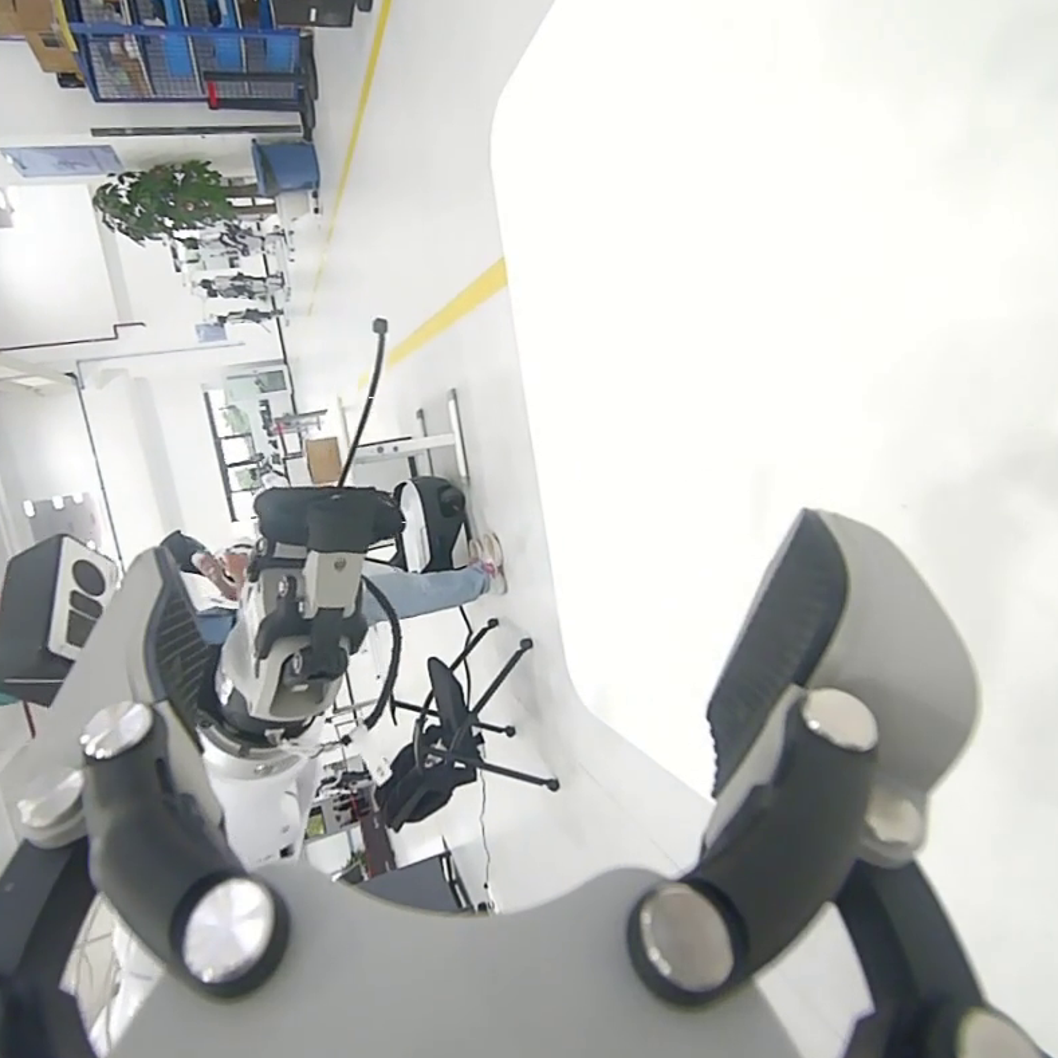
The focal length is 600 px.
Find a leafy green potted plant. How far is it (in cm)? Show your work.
Pixel: (170, 199)
Edges: (101, 215), (228, 186)
Apparent size = √((228 − 101)² + (215 − 186)²) = 130 px
True size ≈ 109.4 cm
Distance = focal length × true size ÷ apparent size = 600 × 109.4 ÷ 130 = 504.9 cm
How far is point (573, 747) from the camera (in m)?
2.468
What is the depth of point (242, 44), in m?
4.353
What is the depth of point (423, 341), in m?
3.336
